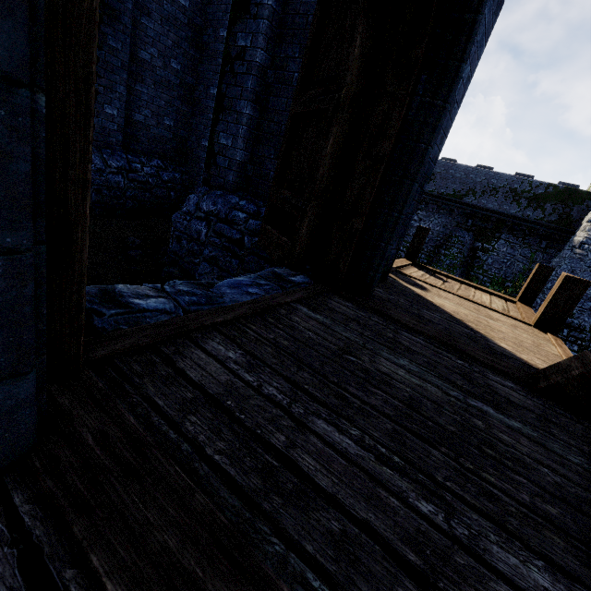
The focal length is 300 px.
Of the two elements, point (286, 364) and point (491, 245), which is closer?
point (286, 364)

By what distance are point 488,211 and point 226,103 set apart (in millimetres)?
23376

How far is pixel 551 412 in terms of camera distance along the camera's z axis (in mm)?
2340

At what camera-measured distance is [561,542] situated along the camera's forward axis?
126 cm

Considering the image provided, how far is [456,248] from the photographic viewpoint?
75.8 ft

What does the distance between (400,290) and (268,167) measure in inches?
122

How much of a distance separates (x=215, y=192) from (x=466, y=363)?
4.81 m

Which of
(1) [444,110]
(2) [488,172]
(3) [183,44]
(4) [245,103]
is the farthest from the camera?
(2) [488,172]

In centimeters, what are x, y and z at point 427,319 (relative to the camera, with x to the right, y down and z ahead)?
(164, 29, 367)

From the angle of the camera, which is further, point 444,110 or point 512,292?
point 512,292

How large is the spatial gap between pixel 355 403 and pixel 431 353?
53.5 inches

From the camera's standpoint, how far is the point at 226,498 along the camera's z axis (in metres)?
1.03

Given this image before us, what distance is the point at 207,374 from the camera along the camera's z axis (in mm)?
1587

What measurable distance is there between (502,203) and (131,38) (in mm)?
23908

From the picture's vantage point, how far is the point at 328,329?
8.39 ft

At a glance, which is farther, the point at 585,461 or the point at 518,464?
the point at 585,461

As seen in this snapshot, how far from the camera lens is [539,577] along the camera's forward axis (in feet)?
3.59

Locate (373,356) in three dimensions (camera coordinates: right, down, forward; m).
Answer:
(0.61, 0.48, 2.33)

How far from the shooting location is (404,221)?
4.36 m

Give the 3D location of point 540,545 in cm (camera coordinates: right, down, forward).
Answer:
(101, 103, 122)

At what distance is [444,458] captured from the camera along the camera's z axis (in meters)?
1.52

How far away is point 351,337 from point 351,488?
4.67ft

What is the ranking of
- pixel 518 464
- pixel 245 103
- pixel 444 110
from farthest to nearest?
pixel 245 103 > pixel 444 110 > pixel 518 464
